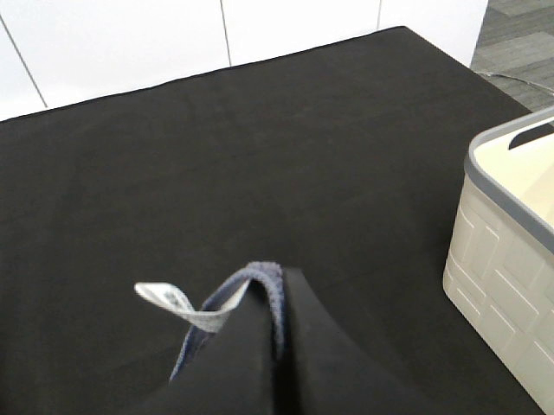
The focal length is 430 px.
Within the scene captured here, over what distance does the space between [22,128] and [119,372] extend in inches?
23.05

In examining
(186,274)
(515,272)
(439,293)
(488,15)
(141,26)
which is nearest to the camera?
(515,272)

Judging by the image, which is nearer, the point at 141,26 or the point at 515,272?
the point at 515,272

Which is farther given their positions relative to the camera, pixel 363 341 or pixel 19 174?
pixel 19 174

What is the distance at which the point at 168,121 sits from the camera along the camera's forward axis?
834 millimetres

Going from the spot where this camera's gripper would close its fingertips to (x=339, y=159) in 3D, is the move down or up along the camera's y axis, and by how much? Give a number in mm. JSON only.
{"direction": "up", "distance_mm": 81}

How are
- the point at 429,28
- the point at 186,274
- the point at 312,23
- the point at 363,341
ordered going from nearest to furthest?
the point at 363,341 < the point at 186,274 < the point at 312,23 < the point at 429,28

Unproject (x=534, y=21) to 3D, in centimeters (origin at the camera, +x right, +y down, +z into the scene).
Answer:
(158.9, -102.7, 264.1)

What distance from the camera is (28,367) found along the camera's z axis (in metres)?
0.492

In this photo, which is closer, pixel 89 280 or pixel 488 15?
pixel 89 280

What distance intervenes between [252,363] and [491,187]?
1.199ft

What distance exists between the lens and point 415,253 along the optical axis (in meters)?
0.578

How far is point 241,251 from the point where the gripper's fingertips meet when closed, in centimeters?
48.2

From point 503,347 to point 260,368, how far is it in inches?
18.81

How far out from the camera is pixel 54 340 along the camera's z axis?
51.6 cm

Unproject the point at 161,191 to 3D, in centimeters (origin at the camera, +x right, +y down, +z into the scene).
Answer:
(-18.4, 0.5, 69.1)

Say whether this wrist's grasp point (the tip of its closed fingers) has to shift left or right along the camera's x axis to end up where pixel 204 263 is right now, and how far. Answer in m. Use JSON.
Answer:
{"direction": "left", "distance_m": 0.097}

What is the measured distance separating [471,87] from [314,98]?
0.312m

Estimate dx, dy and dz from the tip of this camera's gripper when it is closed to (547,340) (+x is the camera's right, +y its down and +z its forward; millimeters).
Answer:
(246, 106, 269)

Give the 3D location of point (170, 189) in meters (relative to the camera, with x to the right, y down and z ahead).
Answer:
(-0.169, 0.002, 0.693)

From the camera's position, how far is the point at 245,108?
85.1 centimetres

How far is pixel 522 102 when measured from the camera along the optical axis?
6.680ft

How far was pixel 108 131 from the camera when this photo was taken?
0.820 meters

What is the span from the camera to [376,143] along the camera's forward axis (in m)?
0.750

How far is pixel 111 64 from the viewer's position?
0.897 m

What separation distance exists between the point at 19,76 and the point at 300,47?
0.604 meters

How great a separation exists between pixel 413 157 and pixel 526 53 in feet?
6.990
